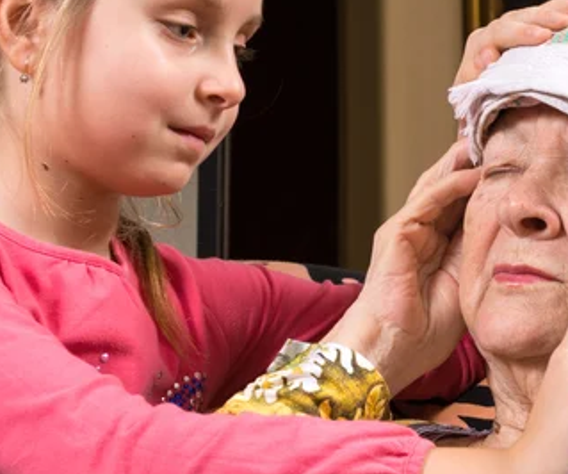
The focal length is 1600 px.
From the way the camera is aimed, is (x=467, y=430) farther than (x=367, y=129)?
No

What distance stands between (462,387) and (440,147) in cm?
197

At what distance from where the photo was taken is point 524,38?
168 cm

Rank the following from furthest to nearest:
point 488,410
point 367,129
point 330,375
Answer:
1. point 367,129
2. point 488,410
3. point 330,375

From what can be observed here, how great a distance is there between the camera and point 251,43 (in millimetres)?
3665

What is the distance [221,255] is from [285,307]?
1.08 m

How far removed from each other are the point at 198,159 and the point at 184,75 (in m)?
0.11

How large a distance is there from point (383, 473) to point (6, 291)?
464mm

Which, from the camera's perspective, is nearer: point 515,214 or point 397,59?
point 515,214

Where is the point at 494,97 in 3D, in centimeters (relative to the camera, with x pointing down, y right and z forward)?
(-14, 21, 163)

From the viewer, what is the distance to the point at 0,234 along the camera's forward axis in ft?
5.73

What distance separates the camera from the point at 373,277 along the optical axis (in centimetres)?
185

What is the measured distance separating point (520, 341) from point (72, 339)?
0.48 m

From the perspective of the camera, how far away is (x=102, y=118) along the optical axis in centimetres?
174

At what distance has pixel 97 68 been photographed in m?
1.73

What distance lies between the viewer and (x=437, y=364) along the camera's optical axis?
1.87 m

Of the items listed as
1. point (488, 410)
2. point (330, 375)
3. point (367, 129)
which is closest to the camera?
point (330, 375)

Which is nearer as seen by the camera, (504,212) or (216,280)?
(504,212)

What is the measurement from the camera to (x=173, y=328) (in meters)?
1.86

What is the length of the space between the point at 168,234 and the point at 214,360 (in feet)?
4.34

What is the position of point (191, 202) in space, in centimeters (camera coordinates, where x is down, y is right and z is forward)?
(-7, -19, 328)

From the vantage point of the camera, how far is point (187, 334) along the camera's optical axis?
190 centimetres

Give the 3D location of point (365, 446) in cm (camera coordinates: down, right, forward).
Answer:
(18, 7, 137)
